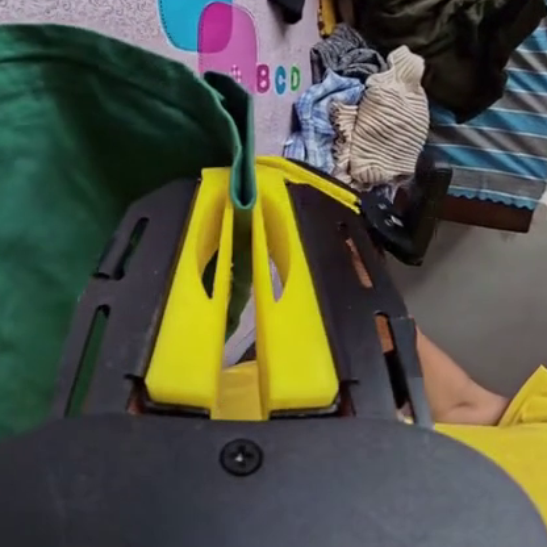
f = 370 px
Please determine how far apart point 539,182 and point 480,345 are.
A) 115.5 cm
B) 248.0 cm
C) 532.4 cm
A
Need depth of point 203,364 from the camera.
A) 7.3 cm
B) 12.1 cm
A
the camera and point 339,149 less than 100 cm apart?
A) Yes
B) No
A
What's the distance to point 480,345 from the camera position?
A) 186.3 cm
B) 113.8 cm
A
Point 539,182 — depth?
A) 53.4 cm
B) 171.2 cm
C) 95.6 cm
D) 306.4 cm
C
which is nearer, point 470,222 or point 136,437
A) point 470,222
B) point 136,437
B
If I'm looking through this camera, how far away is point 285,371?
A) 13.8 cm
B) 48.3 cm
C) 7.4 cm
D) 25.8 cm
C
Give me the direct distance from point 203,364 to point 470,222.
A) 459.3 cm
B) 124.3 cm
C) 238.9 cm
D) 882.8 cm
B
